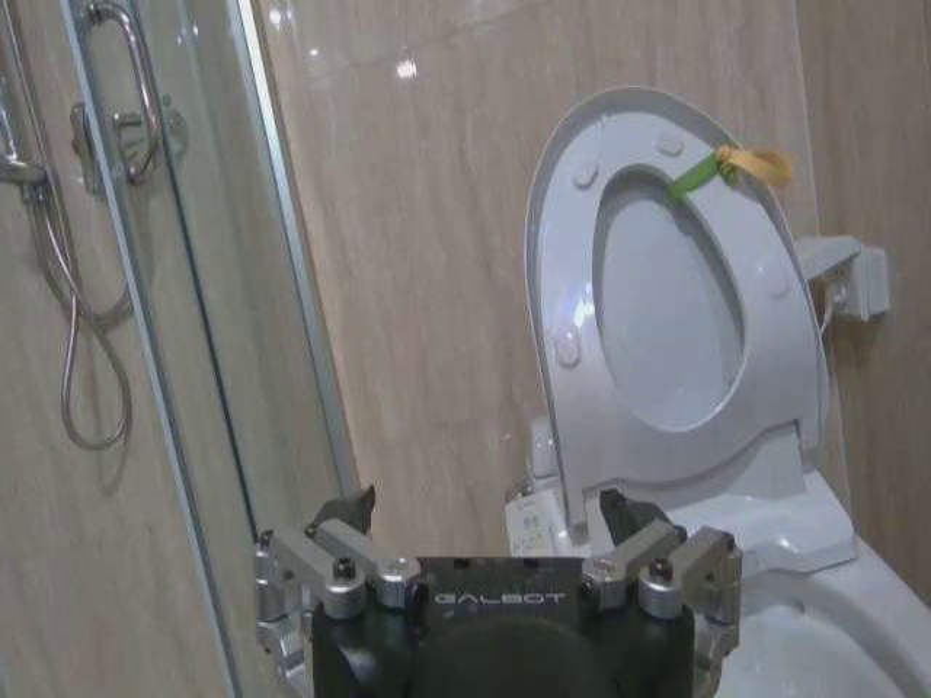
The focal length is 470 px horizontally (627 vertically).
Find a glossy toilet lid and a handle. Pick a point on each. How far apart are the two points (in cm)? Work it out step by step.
Glossy toilet lid: at (680, 352), depth ≈ 71.7 cm
Handle: at (140, 170), depth ≈ 58.5 cm
Offset across the image ≈ 74.9 cm
Depth offset = 71.7 - 58.5 = 13.2 cm
Straight-line distance = sqrt(offset across the image^2 + depth offset^2) = sqrt(74.9^2 + 13.2^2) = 76.1 cm
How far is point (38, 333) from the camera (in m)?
1.030
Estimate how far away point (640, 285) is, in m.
0.734
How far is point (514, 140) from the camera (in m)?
0.988
